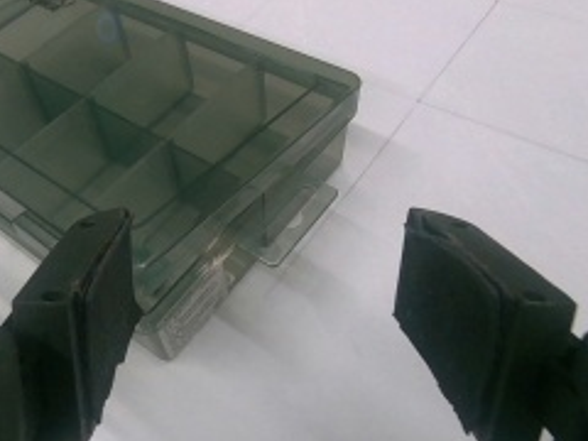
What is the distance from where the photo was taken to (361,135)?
0.268 meters

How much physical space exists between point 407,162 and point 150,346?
0.471 ft

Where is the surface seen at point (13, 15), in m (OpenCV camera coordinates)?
(-0.145, -0.106, 0.261)

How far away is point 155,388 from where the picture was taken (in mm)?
190

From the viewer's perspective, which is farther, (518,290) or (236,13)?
(236,13)

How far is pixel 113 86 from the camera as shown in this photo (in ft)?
0.776

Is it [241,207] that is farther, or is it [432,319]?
[241,207]

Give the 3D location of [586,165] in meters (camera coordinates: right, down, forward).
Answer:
(0.128, -0.024, 0.254)

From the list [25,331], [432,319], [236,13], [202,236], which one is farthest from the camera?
[236,13]

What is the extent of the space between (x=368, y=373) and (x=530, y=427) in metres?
0.117

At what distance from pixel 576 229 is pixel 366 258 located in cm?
8.7

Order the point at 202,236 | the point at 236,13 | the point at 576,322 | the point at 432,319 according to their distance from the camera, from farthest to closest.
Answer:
the point at 236,13 > the point at 576,322 > the point at 202,236 > the point at 432,319

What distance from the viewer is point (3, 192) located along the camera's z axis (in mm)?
169

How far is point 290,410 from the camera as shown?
0.612ft

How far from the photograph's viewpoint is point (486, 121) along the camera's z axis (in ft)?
0.893

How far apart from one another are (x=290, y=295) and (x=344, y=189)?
0.196 feet

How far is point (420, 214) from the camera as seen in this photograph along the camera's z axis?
10.7 cm

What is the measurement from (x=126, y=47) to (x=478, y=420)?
260mm

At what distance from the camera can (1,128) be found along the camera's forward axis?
24.4 centimetres

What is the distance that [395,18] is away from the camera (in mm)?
325

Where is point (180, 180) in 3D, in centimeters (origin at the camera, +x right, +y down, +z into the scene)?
(-4.9, -1.7, 22.2)

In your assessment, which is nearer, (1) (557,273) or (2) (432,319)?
(2) (432,319)

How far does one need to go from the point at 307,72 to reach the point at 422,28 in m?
0.122
